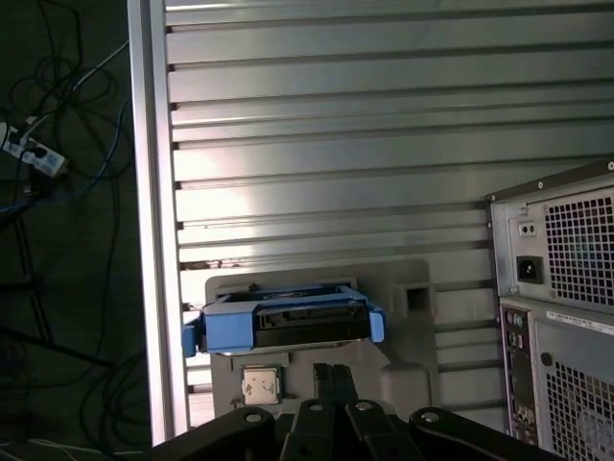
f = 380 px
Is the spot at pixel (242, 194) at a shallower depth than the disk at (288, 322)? no
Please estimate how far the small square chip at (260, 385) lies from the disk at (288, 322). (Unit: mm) 161 mm
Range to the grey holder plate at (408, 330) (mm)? 371 mm
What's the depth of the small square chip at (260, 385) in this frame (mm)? 349 mm
